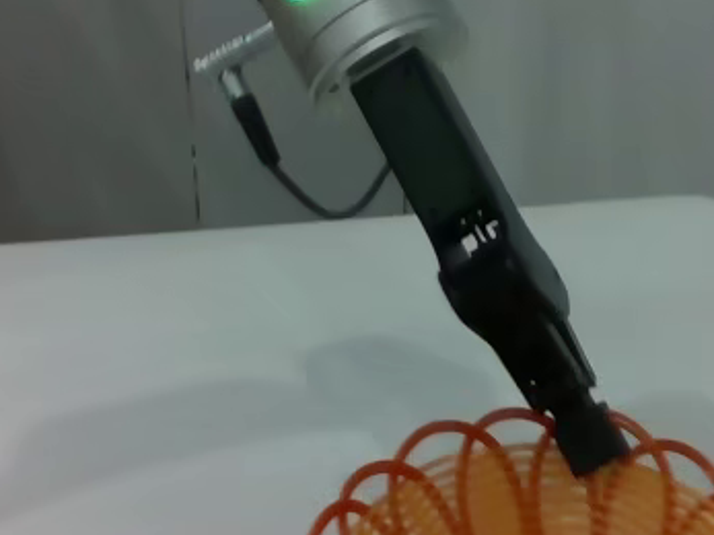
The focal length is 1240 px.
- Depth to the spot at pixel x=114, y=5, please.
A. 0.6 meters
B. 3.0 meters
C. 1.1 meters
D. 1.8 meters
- D. 1.8 meters
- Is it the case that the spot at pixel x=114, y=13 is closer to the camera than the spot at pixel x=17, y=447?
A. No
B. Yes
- A. No
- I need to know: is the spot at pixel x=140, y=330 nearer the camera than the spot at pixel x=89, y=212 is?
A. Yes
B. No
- A. Yes
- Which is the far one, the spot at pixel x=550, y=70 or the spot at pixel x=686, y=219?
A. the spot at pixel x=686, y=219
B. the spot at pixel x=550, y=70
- B. the spot at pixel x=550, y=70
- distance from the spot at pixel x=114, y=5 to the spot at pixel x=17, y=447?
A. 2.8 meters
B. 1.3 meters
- B. 1.3 meters
